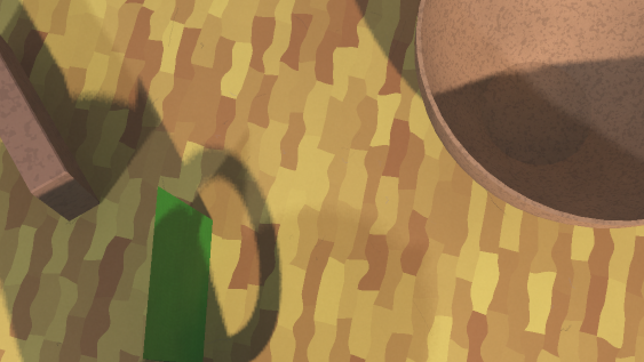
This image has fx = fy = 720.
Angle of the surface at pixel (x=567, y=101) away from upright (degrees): 90
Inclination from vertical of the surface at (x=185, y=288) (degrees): 15
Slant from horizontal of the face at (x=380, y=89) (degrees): 0
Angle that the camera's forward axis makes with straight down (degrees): 16
